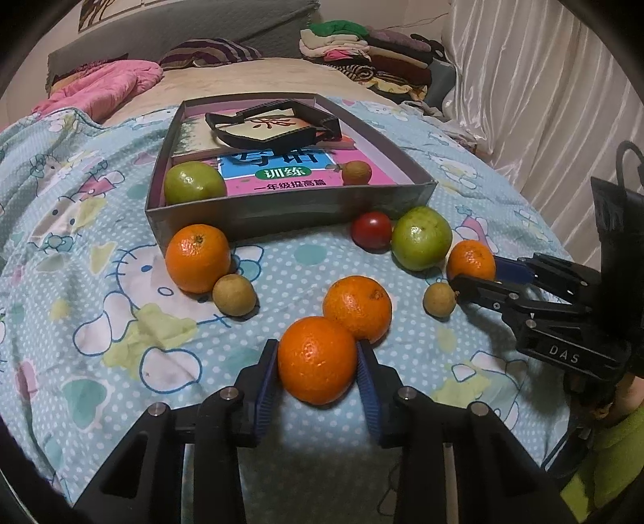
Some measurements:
Of the two, the point at 281,233 and the point at 279,347, the one nearest the camera is the point at 279,347.
From the point at 256,98 to the point at 456,324 it is 41.2cm.
Of the two, the point at 405,271 and the point at 472,114, the farther is the point at 472,114.
From the viewpoint of this photo, the point at 256,98 is 31.0cm away.
From the lens, the point at 341,393 is about 10.3cm away.
Measured point to point, the point at 405,271 and the point at 279,347 are 10.6cm apart.
Seen from the camera, the point at 456,324 lies at a depth of 14.9cm.
Between the point at 281,233 and the point at 341,393, the distance is 11.2cm.
